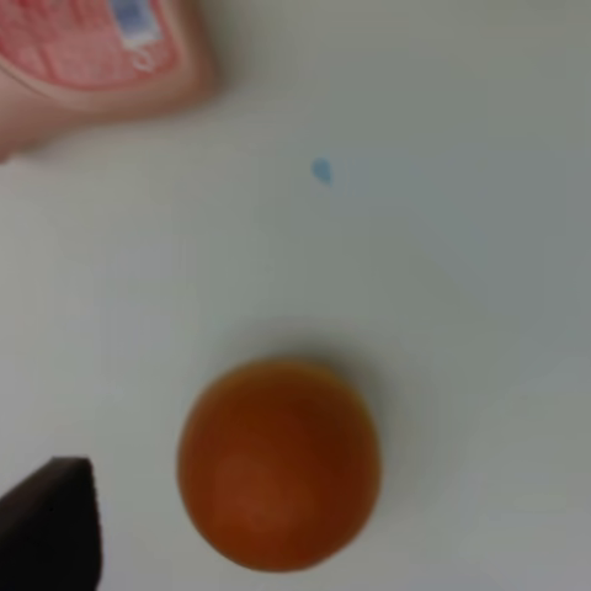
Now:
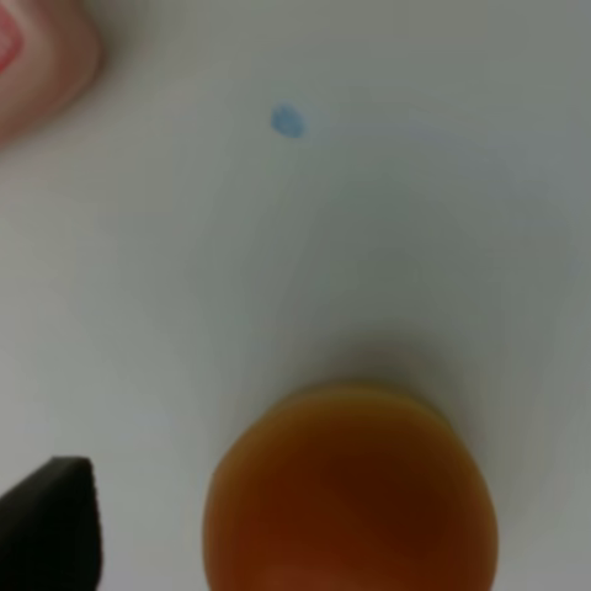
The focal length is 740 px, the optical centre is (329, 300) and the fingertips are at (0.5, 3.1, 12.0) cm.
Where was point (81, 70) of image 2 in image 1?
[204, 92]
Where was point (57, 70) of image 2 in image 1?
[190, 86]
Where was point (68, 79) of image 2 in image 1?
[194, 94]
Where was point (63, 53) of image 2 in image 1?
[198, 77]
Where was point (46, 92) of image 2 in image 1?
[178, 97]
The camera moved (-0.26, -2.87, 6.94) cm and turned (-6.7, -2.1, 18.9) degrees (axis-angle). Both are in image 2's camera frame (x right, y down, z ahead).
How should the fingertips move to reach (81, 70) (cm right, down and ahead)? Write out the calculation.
In image 1: (204, 92)
Lens distortion: small
With the camera's turn undone = (204, 92) rotated by (6.7, 2.1, -18.9) degrees = (150, 48)
Shift in x = 150 - 81 = 69 px
Pixels from centre = 150 - 329 = -179 px
Depth = (focal length × move right - pixels from centre × move ahead) / shift = (740 × (-0.26) - (-179) × 6.94) / 69 = (-192.4 - (-1242.26)) / 69 = 1049.86 / 69 = 15.2 cm
Right of the camera = (x - centre x) × depth / focal length = (81 - 329) × 15.2 / 740 = -5.1 cm
Down from the camera = (y - centre y) × depth / focal length = (70 - 300) × 15.2 / 740 = -4.7 cm
Offset = (right, down, depth) - fingertips = (-5.1, -4.7, 15.2) - (0.5, 3.1, 12.0) = (-5.6, -7.8, 3.2) cm
If I closed now, would that point be between the fingertips? no
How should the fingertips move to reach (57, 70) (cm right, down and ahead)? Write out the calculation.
In image 1: (190, 86)
Lens distortion: small
With the camera's turn undone = (190, 86) rotated by (6.7, 2.1, -18.9) degrees = (135, 47)
Shift in x = 135 - 57 = 78 px
Pixels from centre = 135 - 329 = -194 px
Depth = (focal length × move right - pixels from centre × move ahead) / shift = (740 × (-0.26) - (-194) × 6.94) / 78 = (-192.4 - (-1346.36)) / 78 = 1153.96 / 78 = 14.8 cm
Right of the camera = (x - centre x) × depth / focal length = (57 - 329) × 14.8 / 740 = -5.4 cm
Down from the camera = (y - centre y) × depth / focal length = (70 - 300) × 14.8 / 740 = -4.6 cm
Offset = (right, down, depth) - fingertips = (-5.4, -4.6, 14.8) - (0.5, 3.1, 12.0) = (-5.9, -7.7, 2.8) cm
If I closed now, would that point be between the fingertips? no
